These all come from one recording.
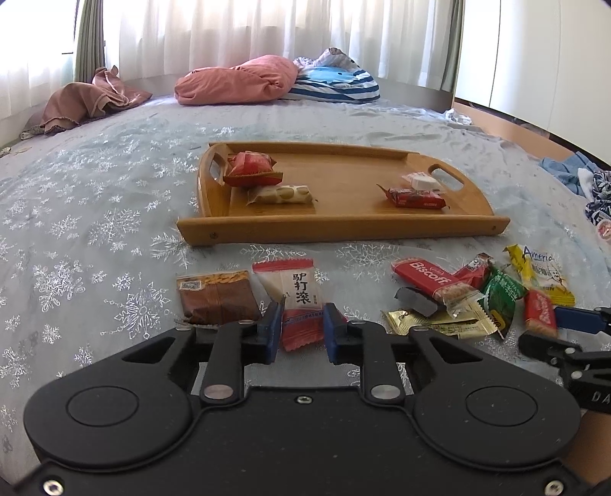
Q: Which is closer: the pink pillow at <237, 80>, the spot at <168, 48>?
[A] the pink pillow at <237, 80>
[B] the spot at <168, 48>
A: A
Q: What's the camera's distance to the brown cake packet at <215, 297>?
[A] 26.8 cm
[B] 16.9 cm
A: B
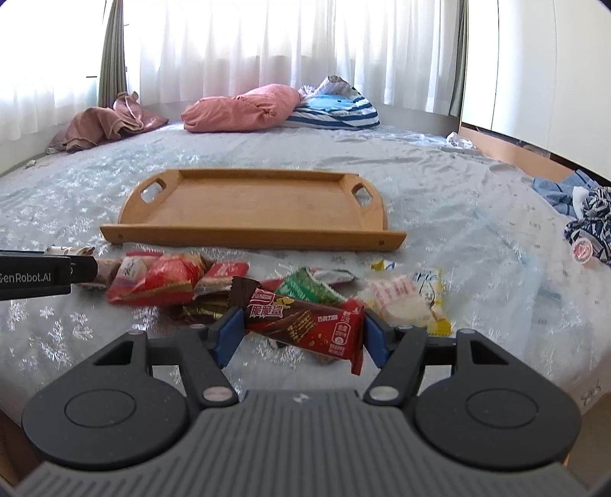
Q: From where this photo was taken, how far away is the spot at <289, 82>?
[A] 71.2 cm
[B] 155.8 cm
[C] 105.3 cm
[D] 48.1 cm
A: B
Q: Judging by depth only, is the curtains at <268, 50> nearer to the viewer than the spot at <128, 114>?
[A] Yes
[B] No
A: B
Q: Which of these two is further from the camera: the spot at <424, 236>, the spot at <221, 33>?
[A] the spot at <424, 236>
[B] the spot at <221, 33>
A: B
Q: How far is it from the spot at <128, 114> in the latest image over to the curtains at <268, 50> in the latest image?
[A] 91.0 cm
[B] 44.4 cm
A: A
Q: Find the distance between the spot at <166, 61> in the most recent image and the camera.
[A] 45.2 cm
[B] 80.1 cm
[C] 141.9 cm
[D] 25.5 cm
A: C
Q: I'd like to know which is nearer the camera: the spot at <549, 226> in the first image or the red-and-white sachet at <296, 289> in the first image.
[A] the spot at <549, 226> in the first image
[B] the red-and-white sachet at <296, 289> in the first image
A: B
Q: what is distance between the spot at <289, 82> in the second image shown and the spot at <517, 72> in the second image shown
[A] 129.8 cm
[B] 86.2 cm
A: A
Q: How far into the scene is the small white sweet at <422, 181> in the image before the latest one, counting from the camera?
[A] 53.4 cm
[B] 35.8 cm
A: B
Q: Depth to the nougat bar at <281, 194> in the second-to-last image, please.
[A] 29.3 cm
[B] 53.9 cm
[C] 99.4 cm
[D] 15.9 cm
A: A
